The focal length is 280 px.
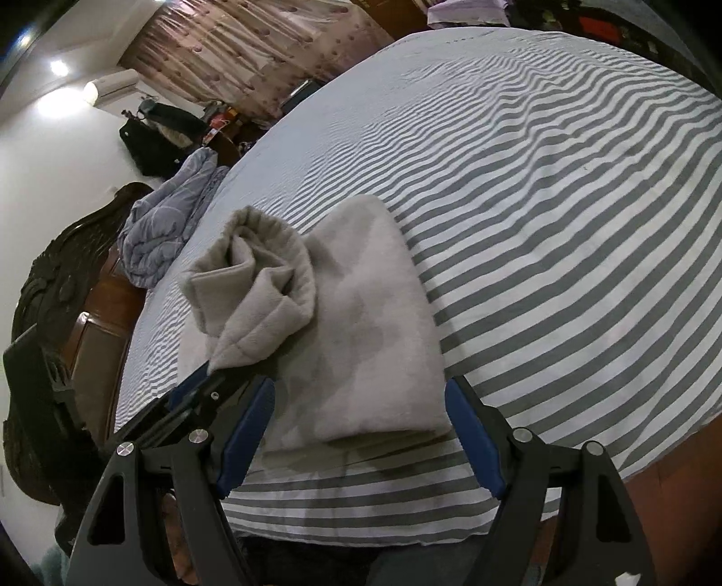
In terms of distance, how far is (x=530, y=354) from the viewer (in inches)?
4.88

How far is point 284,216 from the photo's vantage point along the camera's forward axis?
37.9cm

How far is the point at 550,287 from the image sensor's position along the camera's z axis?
12.7cm

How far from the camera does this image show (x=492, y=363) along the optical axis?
13.5 cm

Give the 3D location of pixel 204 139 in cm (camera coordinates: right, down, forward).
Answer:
(-143.6, -155.8, 195.2)

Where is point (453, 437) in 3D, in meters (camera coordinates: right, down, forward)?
(0.054, 0.074, 0.137)

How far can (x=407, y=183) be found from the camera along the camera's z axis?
0.24 metres

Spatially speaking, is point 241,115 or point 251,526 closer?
point 251,526

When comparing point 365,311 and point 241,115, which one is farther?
point 241,115

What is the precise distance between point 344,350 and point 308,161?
416 millimetres

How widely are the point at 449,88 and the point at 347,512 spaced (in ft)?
1.66

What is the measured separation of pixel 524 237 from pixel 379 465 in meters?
0.17

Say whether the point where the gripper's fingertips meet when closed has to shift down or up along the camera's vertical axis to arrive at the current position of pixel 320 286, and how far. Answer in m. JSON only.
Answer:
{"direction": "up", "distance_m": 0.052}

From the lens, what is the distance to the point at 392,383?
14.4 centimetres

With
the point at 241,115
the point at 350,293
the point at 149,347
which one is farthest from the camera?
the point at 241,115

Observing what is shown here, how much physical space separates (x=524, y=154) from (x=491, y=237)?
0.09m

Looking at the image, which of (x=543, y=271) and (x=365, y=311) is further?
(x=365, y=311)

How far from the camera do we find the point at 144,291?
118.6 cm

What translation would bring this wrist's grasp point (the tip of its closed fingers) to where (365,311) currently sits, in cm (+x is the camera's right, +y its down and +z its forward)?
(0.4, -3.3, 4.9)

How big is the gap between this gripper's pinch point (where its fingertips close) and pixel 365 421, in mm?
29

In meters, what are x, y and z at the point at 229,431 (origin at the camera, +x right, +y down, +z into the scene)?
(-0.041, 0.040, 0.074)

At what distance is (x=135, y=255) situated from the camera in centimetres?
95.2

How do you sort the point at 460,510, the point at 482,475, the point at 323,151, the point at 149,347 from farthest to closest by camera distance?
1. the point at 149,347
2. the point at 323,151
3. the point at 460,510
4. the point at 482,475

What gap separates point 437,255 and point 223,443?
16.9 cm

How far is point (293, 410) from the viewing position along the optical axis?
0.573ft

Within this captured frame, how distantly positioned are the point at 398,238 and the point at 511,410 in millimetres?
139

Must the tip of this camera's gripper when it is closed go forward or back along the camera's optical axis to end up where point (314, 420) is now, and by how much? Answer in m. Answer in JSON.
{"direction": "forward", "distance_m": 0.032}
